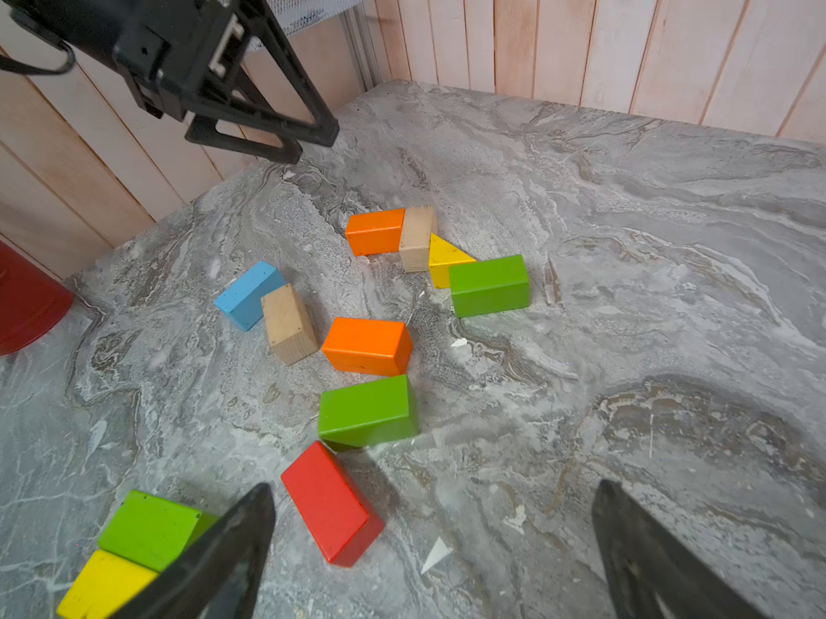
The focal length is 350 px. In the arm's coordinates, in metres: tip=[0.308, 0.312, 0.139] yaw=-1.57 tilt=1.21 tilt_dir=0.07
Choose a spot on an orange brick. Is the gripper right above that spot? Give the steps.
Orange brick: pixel (368, 346)
Spot straight below the gripper: (482, 571)
Error right in the picture ≈ -0.069 m
Error up in the picture ≈ 0.121 m
Picture right, in the arm's axes = (cos(yaw), sin(yaw)) = (cos(-1.57), sin(-1.57)) = (0.001, -1.000)
Picture up, in the arm's axes = (-sin(yaw), cos(yaw)) = (1.000, 0.001)
Move = error right × picture right + error up × picture up = -0.069 × (0.001, -1.000) + 0.121 × (1.000, 0.001) = (0.121, 0.069) m
Target = tip + move = (0.308, 0.312) + (0.121, 0.069) = (0.429, 0.381) m
Distance to move = √(0.121² + 0.069²) = 0.139 m
Lined up (within 0.02 m)? 0.139 ≥ 0.02, so no
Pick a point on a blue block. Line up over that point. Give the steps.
Blue block: pixel (261, 280)
Spot straight below the gripper: (482, 571)
Error right in the picture ≈ -0.184 m
Error up in the picture ≈ 0.205 m
Picture right, in the arm's axes = (cos(yaw), sin(yaw)) = (cos(-1.57), sin(-1.57)) = (0.001, -1.000)
Picture up, in the arm's axes = (-sin(yaw), cos(yaw)) = (1.000, 0.001)
Move = error right × picture right + error up × picture up = -0.184 × (0.001, -1.000) + 0.205 × (1.000, 0.001) = (0.205, 0.184) m
Target = tip + move = (0.308, 0.312) + (0.205, 0.184) = (0.513, 0.496) m
Distance to move = √(0.205² + 0.184²) = 0.275 m
Lined up before the move (within 0.02 m)? 0.275 ≥ 0.02, so no
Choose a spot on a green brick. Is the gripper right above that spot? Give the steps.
Green brick: pixel (489, 287)
Spot straight below the gripper: (482, 571)
Error right in the picture ≈ 0.021 m
Error up in the picture ≈ 0.162 m
Picture right, in the arm's axes = (cos(yaw), sin(yaw)) = (cos(-1.57), sin(-1.57)) = (0.001, -1.000)
Picture up, in the arm's axes = (-sin(yaw), cos(yaw)) = (1.000, 0.001)
Move = error right × picture right + error up × picture up = 0.021 × (0.001, -1.000) + 0.162 × (1.000, 0.001) = (0.162, -0.021) m
Target = tip + move = (0.308, 0.312) + (0.162, -0.021) = (0.470, 0.291) m
Distance to move = √(0.162² + (-0.021)²) = 0.163 m
Lined up (within 0.02 m)? 0.163 ≥ 0.02, so no
